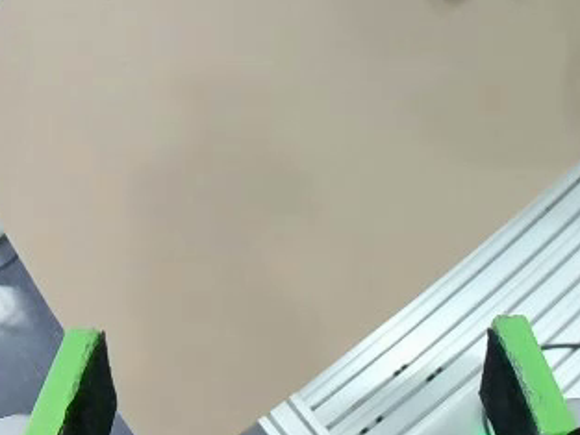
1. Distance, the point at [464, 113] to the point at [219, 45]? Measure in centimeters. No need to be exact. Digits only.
27
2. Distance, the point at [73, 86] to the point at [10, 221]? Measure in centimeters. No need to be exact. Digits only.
17
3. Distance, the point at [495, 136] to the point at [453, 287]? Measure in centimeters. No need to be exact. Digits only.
20
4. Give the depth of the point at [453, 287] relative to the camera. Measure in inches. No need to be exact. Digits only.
31
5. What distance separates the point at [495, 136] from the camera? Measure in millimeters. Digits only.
665
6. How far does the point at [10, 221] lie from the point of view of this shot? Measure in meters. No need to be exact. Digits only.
0.72
